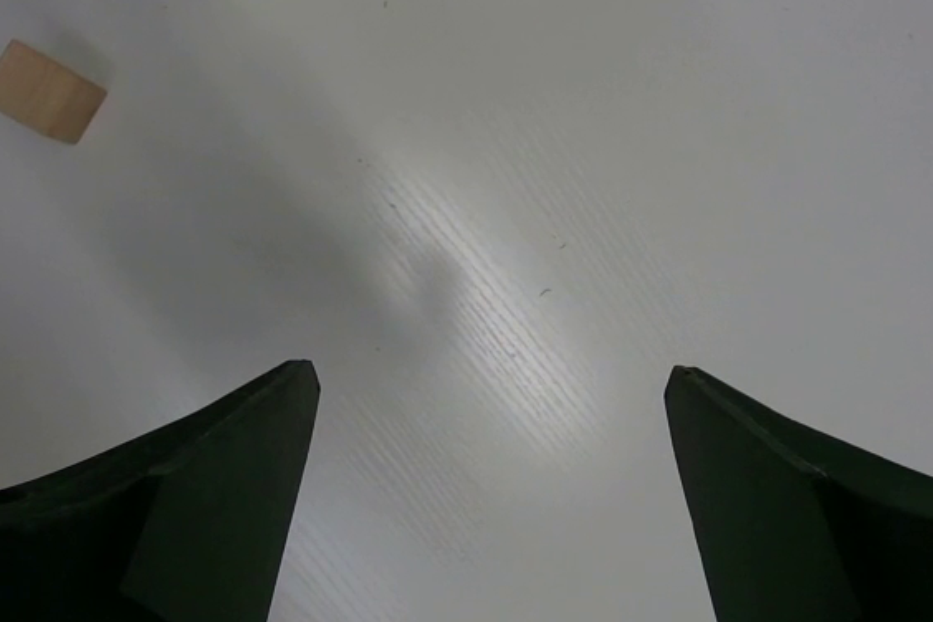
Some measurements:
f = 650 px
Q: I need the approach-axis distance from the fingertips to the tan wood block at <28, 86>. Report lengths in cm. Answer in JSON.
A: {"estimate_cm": 16.2}
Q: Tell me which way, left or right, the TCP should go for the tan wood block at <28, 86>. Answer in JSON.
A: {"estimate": "left"}
